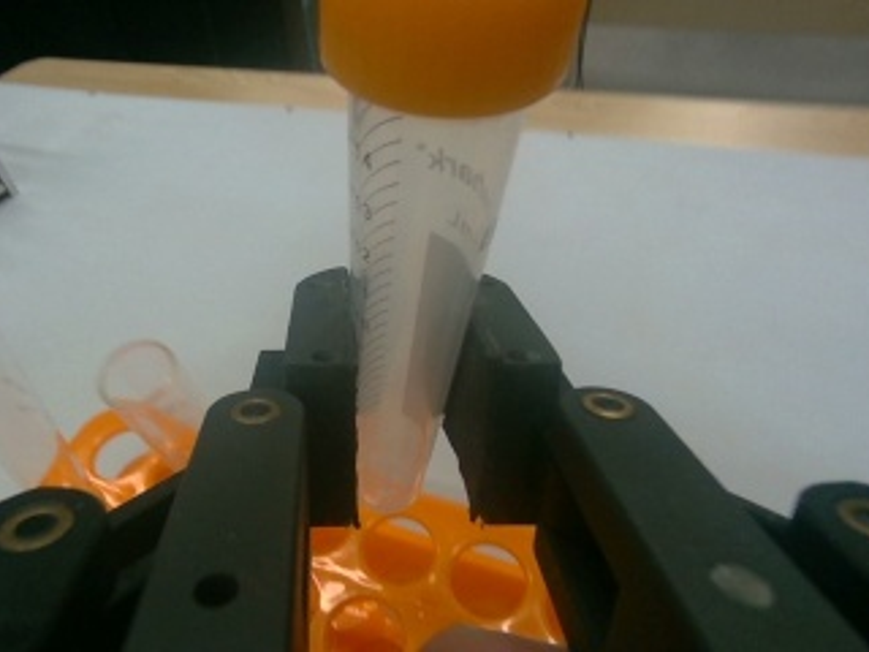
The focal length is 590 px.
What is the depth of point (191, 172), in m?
0.392
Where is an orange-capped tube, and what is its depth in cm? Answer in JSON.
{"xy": [438, 58], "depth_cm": 4.8}
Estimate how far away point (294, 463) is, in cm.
6.3
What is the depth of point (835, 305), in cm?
24.2
